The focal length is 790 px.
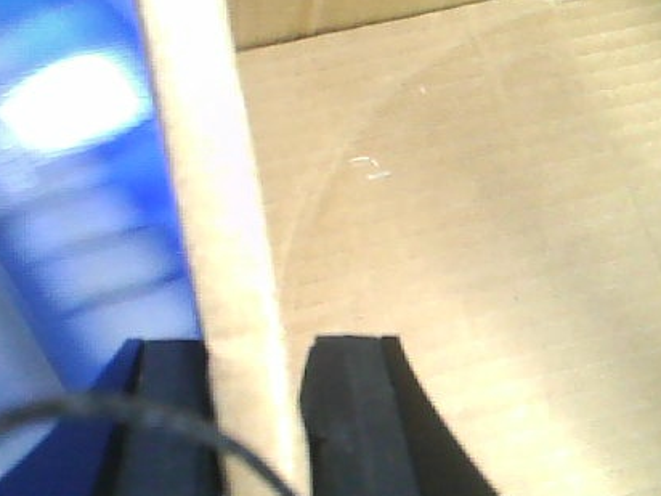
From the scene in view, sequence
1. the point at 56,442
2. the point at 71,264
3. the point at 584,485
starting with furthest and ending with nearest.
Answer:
the point at 71,264, the point at 584,485, the point at 56,442

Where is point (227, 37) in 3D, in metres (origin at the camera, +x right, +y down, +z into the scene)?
(-0.014, -0.029, 0.108)

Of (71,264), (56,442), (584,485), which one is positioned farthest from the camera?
(71,264)

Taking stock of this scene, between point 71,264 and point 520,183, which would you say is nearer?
point 520,183

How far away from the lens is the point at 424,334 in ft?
0.972

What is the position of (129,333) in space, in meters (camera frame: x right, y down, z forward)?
(-0.098, 0.041, 0.384)

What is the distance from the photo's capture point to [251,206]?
106 mm

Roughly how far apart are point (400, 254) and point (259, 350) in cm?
20.9

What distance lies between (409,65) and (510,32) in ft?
0.152

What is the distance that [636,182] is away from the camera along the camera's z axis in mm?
329

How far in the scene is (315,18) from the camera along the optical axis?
310 millimetres

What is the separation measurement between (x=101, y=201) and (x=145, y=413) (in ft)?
1.133

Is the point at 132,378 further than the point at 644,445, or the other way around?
the point at 644,445

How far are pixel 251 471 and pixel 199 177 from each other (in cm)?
3.7

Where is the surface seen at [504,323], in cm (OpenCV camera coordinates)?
(6.3, 2.7, 30.5)

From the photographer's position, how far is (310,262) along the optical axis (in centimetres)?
30.0

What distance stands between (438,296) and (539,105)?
0.305ft

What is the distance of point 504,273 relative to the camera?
31.0 cm

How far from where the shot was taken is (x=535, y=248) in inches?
12.37

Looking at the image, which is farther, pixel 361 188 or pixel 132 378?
pixel 361 188

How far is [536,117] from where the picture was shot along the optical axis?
0.330m

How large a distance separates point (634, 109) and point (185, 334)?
0.728ft

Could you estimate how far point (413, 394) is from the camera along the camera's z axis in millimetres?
100
